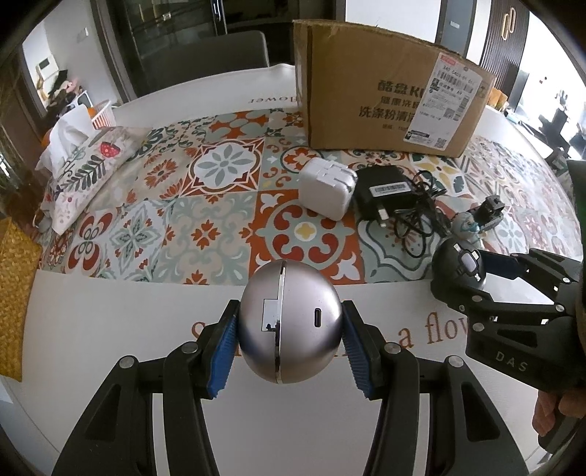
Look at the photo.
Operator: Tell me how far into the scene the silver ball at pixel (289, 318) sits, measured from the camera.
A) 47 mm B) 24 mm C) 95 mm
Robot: C)
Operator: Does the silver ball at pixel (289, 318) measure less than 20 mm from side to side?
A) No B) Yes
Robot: A)
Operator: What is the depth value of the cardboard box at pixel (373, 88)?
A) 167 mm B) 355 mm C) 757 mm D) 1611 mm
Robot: A)
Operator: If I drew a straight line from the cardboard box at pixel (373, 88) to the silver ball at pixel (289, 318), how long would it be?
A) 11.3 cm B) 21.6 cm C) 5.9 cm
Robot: B)
